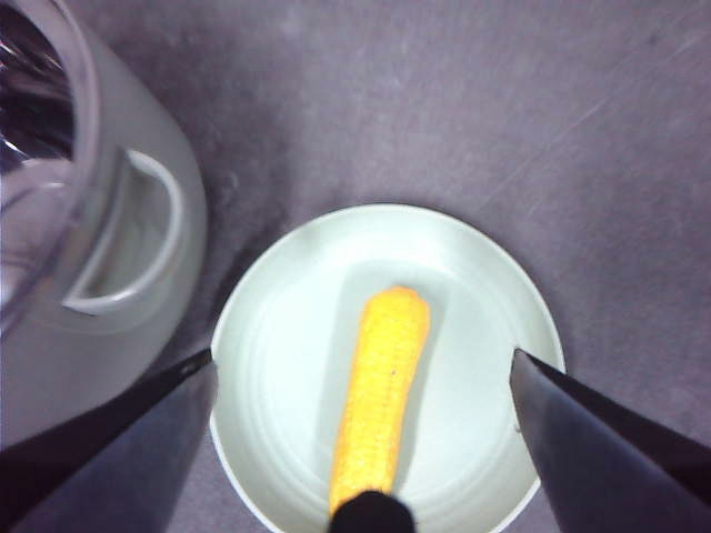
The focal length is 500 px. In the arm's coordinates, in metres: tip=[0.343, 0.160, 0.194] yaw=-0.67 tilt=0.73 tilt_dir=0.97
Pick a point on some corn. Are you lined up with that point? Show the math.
Corn: pixel (378, 412)
Spot straight below the gripper: (376, 404)
Offset right in the image ≈ 0.001 m
Offset up in the image ≈ -0.004 m
Image right, in the arm's axes = (cos(yaw), sin(yaw)) = (cos(-0.67), sin(-0.67)) = (0.784, -0.621)
Image up, in the arm's axes = (-sin(yaw), cos(yaw)) = (0.621, 0.784)
Move = offset right × image right + offset up × image up = 0.001 × (0.784, -0.621) + (-0.004) × (0.621, 0.784) = (-0.002, -0.004) m
Goal = tip + move = (0.343, 0.160) + (-0.002, -0.004) = (0.341, 0.156) m
Length of the move = √((-0.002)² + (-0.004)²) = 0.004 m
Lined up (within 0.02 m)? 0.004 < 0.02, so yes
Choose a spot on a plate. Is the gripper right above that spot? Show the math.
Plate: pixel (279, 334)
Spot straight below the gripper: (376, 404)
Offset right in the image ≈ -0.062 m
Offset up in the image ≈ 0.044 m
Image right, in the arm's axes = (cos(yaw), sin(yaw)) = (cos(-0.67), sin(-0.67)) = (0.784, -0.621)
Image up, in the arm's axes = (-sin(yaw), cos(yaw)) = (0.621, 0.784)
Move = offset right × image right + offset up × image up = -0.062 × (0.784, -0.621) + 0.044 × (0.621, 0.784) = (-0.021, 0.073) m
Goal = tip + move = (0.343, 0.160) + (-0.021, 0.073) = (0.322, 0.233) m
Length of the move = √((-0.021)² + 0.073²) = 0.076 m
Lined up (within 0.02 m)? 0.076 ≥ 0.02, so no
